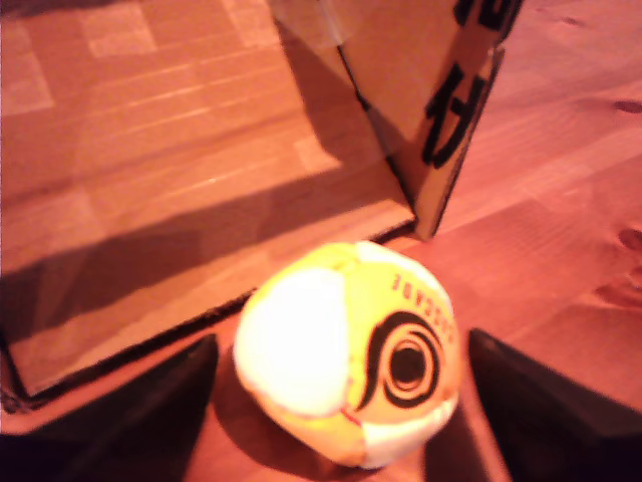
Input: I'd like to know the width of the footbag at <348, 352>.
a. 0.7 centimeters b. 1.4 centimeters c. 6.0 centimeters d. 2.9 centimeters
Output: c.
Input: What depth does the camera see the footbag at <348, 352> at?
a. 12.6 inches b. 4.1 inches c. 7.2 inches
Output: b.
